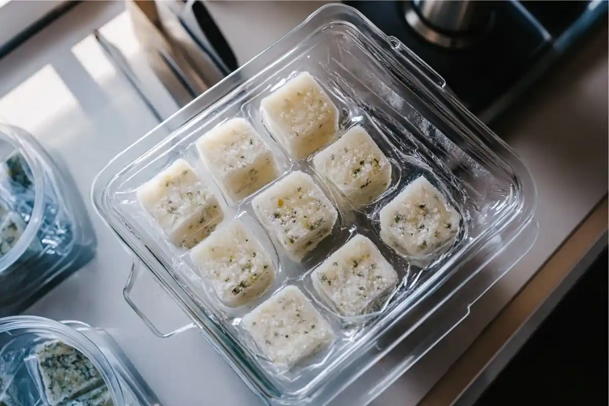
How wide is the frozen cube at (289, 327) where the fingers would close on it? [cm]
around 4.5 cm
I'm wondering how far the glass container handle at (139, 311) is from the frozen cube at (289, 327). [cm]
around 9.0 cm
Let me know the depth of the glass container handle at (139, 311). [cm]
around 48.2 cm
